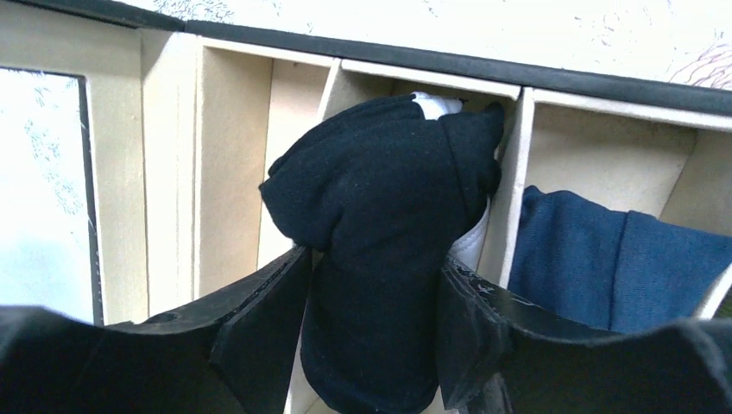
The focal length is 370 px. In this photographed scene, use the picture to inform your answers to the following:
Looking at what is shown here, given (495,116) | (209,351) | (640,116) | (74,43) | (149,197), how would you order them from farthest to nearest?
(149,197), (74,43), (495,116), (640,116), (209,351)

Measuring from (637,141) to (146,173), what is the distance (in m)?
0.199

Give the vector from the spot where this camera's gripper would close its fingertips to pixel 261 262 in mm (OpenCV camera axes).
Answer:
(-58, 11, 61)

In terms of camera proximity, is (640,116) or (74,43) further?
(74,43)

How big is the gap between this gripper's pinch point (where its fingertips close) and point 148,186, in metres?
0.104

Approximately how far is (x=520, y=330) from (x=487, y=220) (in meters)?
0.060

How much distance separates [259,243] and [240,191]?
0.038 m

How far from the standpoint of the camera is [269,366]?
0.106 metres

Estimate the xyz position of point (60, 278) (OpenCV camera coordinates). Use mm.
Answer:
(-252, 55, 302)

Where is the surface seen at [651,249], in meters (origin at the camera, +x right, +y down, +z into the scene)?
(0.075, 0.010, 0.097)

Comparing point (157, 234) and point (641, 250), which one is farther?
point (157, 234)

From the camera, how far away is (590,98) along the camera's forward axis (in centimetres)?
9.5

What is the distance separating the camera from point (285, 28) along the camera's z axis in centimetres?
17.2

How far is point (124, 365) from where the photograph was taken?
0.153 feet

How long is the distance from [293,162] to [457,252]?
62 mm

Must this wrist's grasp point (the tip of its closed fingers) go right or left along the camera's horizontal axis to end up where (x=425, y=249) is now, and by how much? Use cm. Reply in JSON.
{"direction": "right", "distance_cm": 2.0}

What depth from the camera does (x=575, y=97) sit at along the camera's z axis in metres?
0.096

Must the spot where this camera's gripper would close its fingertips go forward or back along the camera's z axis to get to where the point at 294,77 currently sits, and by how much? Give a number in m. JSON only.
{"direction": "forward", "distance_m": 0.026}

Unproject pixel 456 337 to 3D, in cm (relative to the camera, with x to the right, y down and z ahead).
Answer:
(2.4, 3.5, 10.2)

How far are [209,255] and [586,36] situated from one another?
0.585ft

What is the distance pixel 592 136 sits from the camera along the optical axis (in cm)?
13.5

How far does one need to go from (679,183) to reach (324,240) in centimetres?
12.3

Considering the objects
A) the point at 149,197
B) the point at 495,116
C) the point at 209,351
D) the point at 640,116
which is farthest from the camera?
the point at 149,197

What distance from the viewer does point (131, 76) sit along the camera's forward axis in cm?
15.2

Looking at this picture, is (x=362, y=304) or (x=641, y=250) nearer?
(x=641, y=250)

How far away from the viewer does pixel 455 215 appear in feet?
0.377

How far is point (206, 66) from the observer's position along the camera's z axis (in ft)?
0.468
